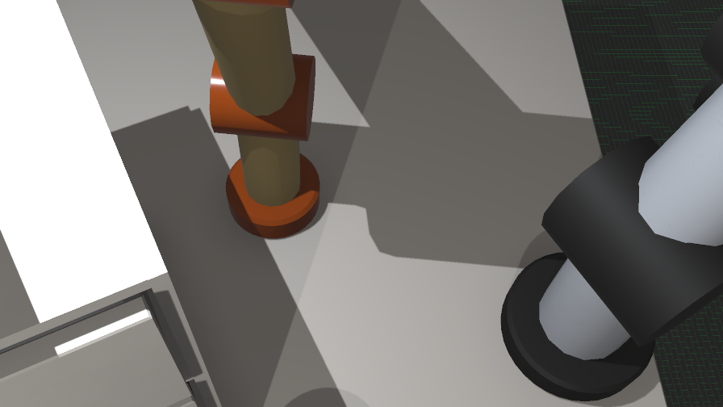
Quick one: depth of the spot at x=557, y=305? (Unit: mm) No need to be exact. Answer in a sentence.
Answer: That's 652 millimeters.
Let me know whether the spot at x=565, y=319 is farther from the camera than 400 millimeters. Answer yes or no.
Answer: yes
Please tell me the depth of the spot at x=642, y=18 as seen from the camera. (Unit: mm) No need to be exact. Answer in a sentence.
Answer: Its depth is about 2032 millimeters.
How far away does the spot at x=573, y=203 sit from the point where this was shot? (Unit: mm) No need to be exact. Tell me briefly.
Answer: Close to 547 millimeters.
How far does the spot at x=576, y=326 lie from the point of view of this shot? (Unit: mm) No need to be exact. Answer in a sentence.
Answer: The spot at x=576, y=326 sits about 638 millimeters away.
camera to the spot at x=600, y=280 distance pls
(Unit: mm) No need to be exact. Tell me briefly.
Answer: About 545 millimeters from the camera.
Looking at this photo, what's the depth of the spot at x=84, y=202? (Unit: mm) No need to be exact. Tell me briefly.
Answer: Roughly 324 millimeters.
